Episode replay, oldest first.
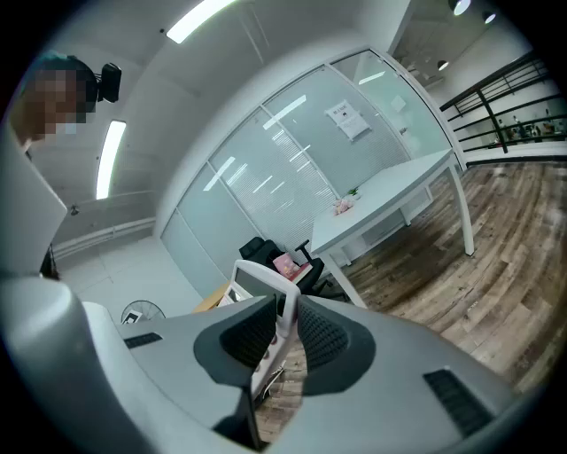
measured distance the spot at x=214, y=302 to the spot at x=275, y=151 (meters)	1.93
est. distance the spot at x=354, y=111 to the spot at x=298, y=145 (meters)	0.88
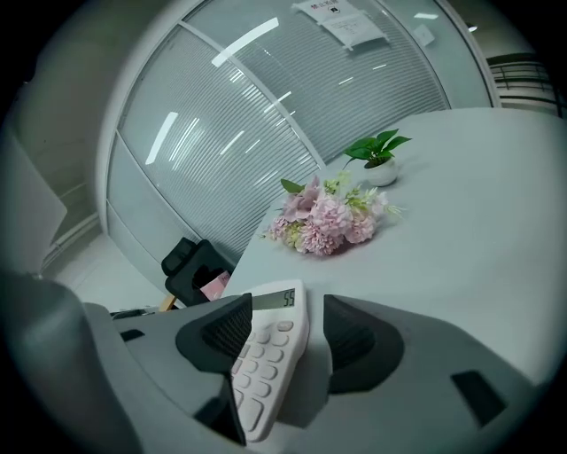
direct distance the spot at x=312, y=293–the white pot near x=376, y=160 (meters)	0.24
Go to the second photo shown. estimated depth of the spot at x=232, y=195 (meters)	0.88
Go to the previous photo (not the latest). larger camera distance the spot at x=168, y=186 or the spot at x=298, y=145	spot at x=168, y=186
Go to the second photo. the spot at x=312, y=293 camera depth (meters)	0.16
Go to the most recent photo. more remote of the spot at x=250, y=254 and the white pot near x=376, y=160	spot at x=250, y=254
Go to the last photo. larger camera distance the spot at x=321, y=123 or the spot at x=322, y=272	spot at x=321, y=123
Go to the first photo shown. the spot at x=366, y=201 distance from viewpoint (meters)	0.79
